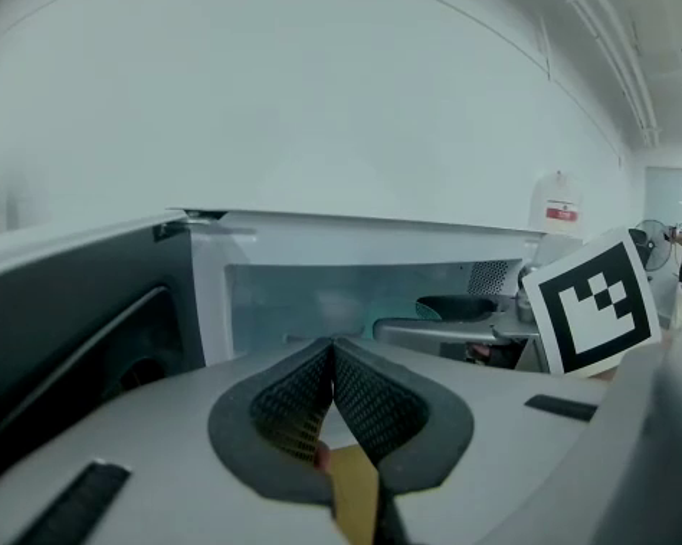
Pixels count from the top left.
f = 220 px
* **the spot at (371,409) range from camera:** 0.086 meters.
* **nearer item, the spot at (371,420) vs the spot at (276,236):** The spot at (371,420).
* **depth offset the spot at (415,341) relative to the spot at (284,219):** 0.046 meters.
